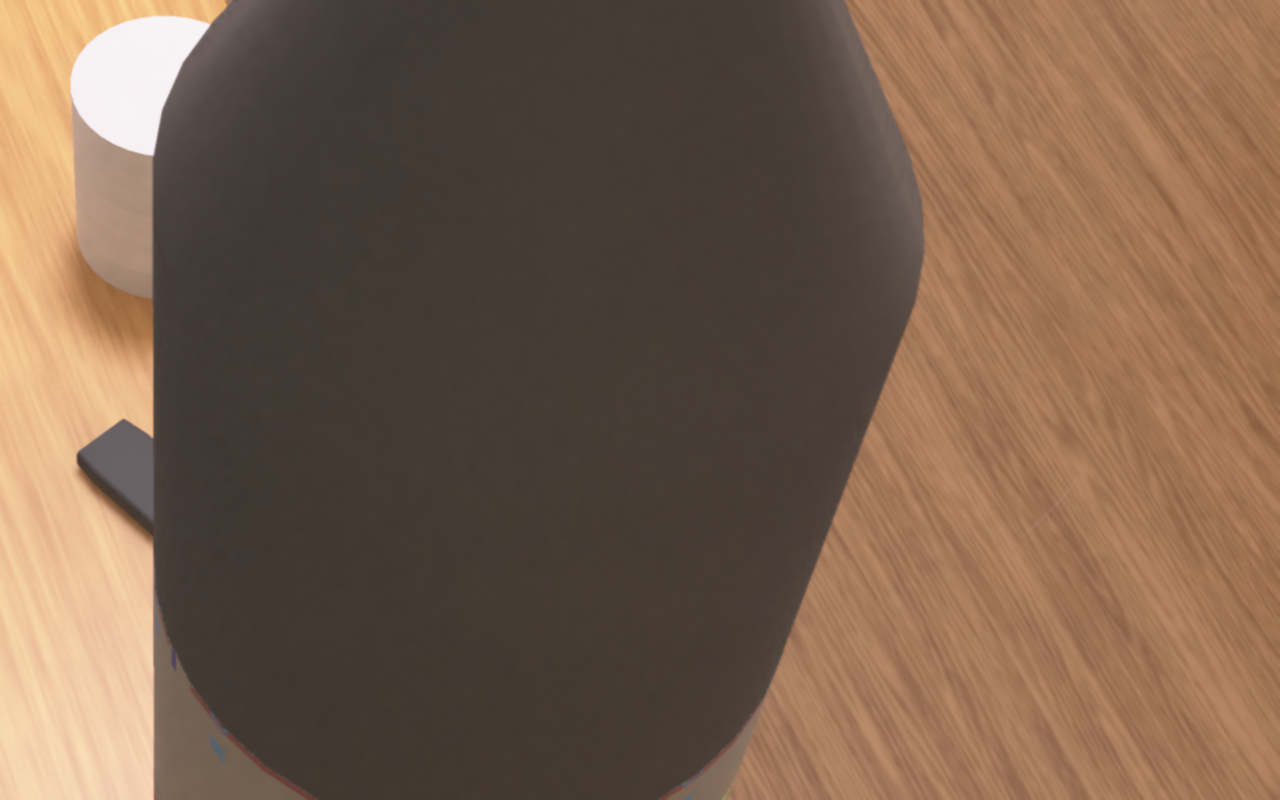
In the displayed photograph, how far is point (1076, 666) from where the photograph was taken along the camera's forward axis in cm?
163.0

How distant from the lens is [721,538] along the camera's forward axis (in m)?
0.281

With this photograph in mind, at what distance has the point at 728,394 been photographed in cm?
26.6

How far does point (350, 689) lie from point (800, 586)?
0.058 metres

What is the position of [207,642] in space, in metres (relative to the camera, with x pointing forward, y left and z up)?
(0.321, 0.054, -0.030)

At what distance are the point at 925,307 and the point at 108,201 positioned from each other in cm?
128.4

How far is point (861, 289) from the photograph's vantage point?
276 mm

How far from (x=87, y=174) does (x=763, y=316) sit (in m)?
0.308

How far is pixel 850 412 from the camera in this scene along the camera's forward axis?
28.1 centimetres

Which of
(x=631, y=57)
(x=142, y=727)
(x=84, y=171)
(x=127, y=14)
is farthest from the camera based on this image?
(x=127, y=14)

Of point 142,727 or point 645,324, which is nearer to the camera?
point 645,324

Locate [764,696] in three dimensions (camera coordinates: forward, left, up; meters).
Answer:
(0.346, -0.017, -0.040)

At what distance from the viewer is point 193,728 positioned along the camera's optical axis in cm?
34.2

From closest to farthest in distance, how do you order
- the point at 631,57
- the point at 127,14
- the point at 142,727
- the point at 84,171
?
the point at 631,57, the point at 142,727, the point at 84,171, the point at 127,14

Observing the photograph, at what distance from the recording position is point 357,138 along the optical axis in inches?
10.05

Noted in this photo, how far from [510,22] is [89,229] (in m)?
0.329

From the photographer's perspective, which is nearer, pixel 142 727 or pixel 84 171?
pixel 142 727

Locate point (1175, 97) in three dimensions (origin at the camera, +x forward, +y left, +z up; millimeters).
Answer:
(1949, -407, 230)

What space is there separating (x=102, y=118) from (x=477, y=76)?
29.9 centimetres

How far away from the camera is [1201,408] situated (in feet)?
5.810

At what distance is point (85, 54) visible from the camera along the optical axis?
539 millimetres

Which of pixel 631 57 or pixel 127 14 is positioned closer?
pixel 631 57

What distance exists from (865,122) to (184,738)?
13.6 cm
